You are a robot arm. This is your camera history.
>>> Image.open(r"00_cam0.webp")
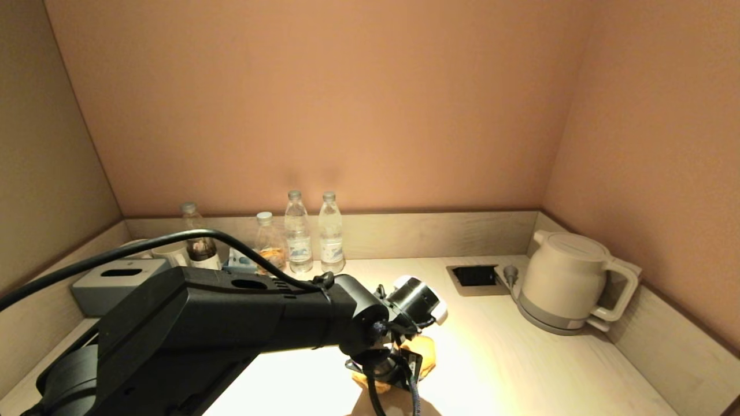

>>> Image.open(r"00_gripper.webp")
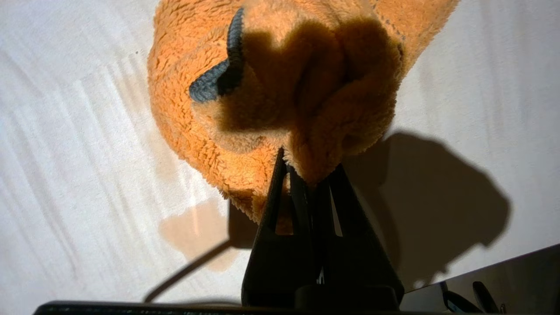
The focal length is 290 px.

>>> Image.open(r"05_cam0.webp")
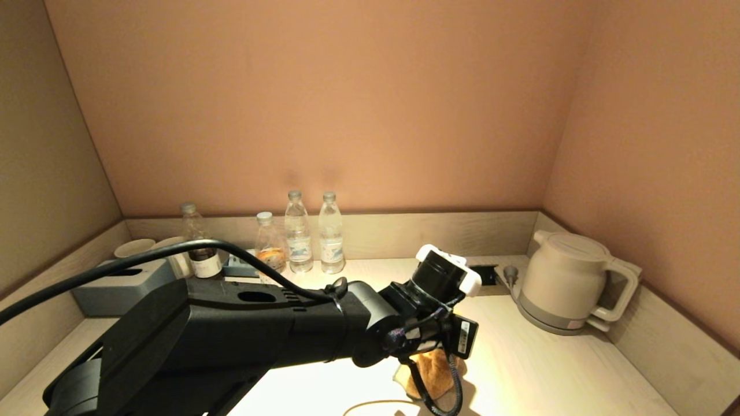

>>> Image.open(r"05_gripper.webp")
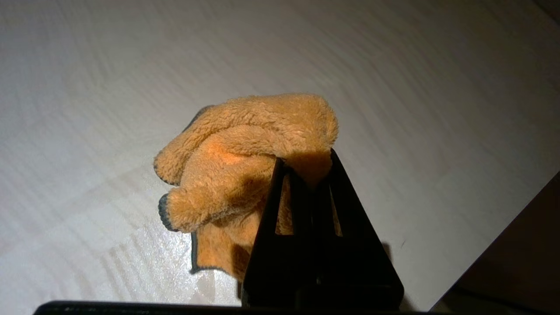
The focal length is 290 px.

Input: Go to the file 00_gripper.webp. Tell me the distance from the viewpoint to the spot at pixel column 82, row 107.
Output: 165 millimetres
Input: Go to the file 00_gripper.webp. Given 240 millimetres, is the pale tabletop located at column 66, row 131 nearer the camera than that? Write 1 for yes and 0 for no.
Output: 1
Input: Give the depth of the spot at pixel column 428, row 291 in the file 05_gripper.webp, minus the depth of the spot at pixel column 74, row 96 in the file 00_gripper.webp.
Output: 77 millimetres
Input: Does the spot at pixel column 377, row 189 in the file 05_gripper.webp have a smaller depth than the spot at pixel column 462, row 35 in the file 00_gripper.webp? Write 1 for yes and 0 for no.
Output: 0
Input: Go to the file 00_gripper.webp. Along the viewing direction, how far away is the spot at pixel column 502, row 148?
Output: 174 millimetres
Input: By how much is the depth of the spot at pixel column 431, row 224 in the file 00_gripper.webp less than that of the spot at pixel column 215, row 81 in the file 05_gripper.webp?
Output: 78 millimetres
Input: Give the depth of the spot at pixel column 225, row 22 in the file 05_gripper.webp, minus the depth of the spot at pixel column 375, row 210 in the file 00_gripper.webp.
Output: 96 millimetres
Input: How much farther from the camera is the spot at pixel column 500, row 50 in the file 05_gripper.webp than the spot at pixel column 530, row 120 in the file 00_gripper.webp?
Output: 137 millimetres
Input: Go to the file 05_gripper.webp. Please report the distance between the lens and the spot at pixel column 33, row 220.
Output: 222 millimetres
